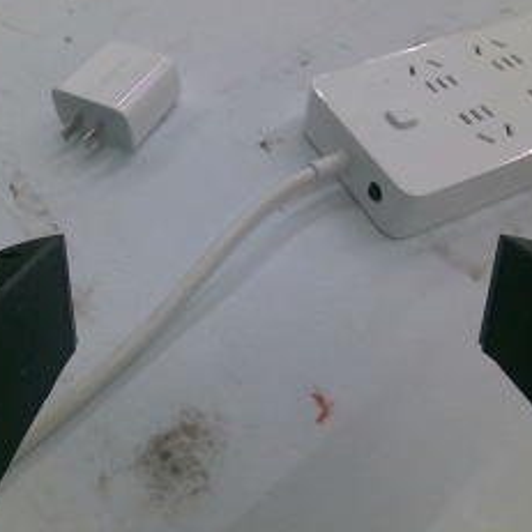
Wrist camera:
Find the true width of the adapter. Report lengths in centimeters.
about 6.1 centimetres
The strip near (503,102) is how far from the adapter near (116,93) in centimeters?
about 18.5 centimetres
